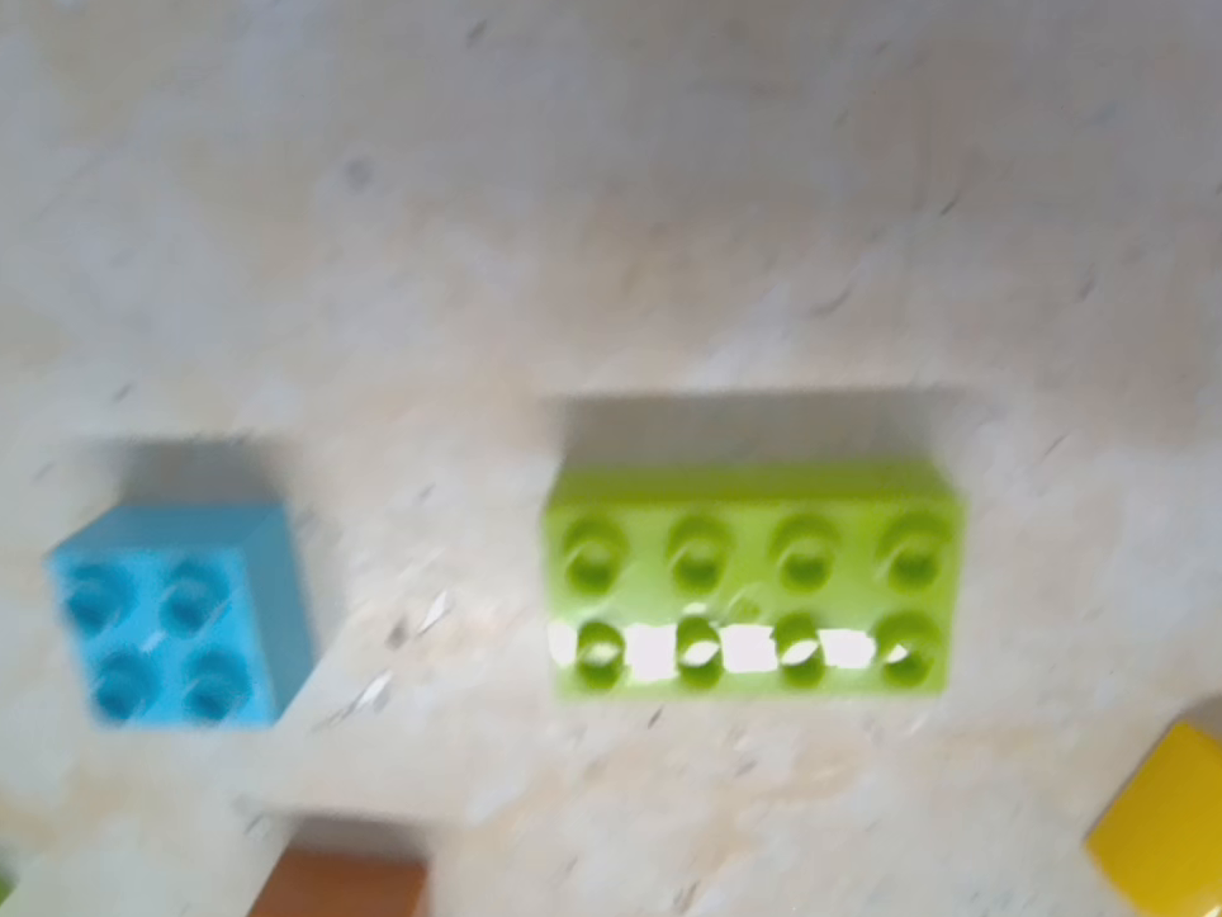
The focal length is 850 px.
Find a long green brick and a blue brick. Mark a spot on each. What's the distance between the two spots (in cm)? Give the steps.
Long green brick: pixel (730, 578), depth ≈ 13.0 cm
Blue brick: pixel (181, 595), depth ≈ 13.8 cm
Gap across the image ≈ 8.8 cm
Depth gap = 13.8 − 13.0 = 0.8 cm
Straight-line distance = √(gap across the image² + depth gap²) = √(8.8² + 0.8²) = 8.8 cm
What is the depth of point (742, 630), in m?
0.134
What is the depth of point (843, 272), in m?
0.133
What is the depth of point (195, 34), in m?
0.126
